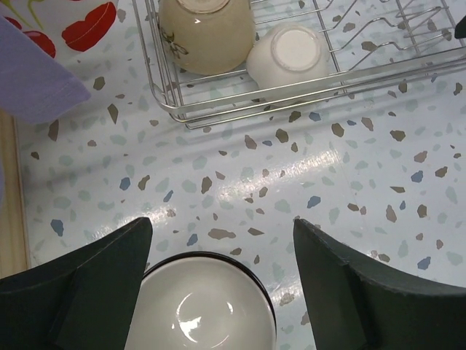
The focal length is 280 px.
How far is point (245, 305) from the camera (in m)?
0.25
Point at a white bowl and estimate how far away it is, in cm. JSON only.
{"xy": [290, 55], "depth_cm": 29.9}
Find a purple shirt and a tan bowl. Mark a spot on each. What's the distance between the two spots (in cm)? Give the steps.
Purple shirt: at (30, 80), depth ≈ 18.4 cm
Tan bowl: at (208, 33), depth ≈ 29.3 cm
Gap across the image ≈ 13.6 cm
Depth gap = 29.3 − 18.4 = 10.9 cm
Straight-line distance = √(gap across the image² + depth gap²) = √(13.6² + 10.9²) = 17.4 cm
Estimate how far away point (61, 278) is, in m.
0.07
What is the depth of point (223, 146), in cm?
34.7
